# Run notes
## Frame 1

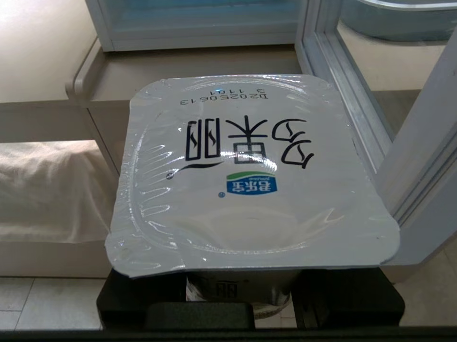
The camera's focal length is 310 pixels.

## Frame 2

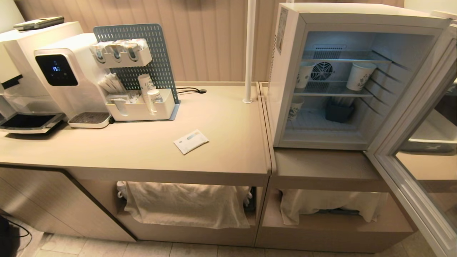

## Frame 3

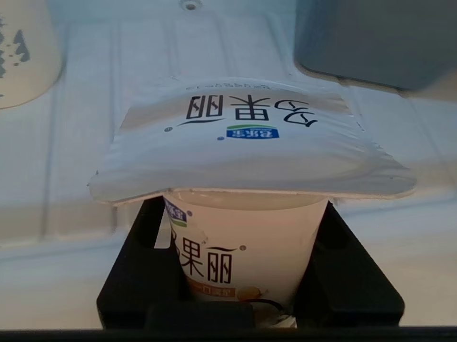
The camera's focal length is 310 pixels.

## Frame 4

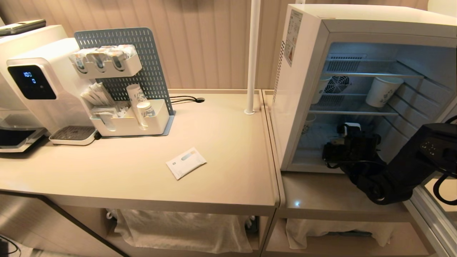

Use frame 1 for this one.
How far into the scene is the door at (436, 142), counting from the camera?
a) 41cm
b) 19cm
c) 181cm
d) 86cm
b) 19cm
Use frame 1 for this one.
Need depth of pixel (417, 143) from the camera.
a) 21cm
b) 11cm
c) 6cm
a) 21cm
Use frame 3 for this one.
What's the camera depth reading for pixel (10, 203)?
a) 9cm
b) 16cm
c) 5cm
b) 16cm
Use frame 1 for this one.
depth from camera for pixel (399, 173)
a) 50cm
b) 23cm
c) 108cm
b) 23cm
